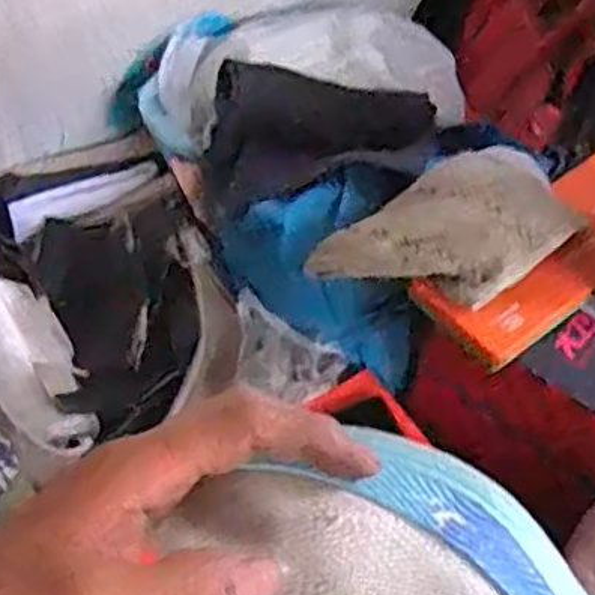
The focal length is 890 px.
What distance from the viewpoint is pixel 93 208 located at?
0.841m

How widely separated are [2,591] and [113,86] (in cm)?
62.1

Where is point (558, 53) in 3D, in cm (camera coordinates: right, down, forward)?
(24.8, -23.2, 87.4)

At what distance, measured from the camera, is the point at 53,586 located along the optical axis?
0.850 feet

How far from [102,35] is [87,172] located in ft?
0.433

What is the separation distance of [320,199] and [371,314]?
102 mm

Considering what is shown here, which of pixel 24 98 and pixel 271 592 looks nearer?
pixel 271 592

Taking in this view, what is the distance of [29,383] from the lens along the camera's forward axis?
662 millimetres

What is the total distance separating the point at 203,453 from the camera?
29.4 cm

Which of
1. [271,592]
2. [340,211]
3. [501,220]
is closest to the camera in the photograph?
[271,592]

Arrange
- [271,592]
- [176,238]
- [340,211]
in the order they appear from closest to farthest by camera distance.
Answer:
[271,592] → [340,211] → [176,238]

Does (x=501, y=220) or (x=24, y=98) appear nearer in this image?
(x=501, y=220)

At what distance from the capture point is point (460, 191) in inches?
25.50

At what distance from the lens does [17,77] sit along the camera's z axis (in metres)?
0.757

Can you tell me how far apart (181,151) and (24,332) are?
0.209 meters

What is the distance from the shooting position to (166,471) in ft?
0.958

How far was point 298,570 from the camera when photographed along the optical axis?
29.6cm

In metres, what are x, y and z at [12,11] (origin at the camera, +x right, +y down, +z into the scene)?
(-0.226, -0.226, 0.711)

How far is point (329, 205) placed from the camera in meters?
0.712

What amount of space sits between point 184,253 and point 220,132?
0.108 meters

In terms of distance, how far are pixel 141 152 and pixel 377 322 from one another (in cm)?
30.2

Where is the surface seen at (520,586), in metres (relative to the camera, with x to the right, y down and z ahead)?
(0.078, 0.101, 0.306)
